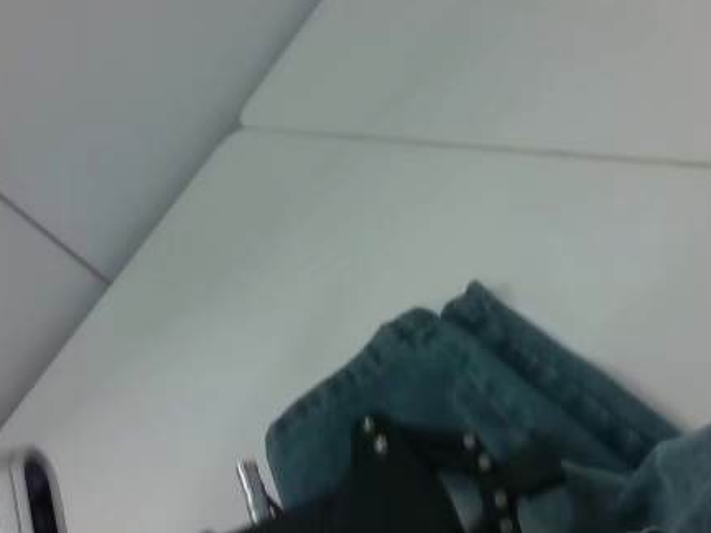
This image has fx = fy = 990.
> Say whether point 120,171 sits closer to the lens than the denim located at 496,354 does. Reply YES or NO.
NO
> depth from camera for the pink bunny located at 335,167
pink bunny not visible
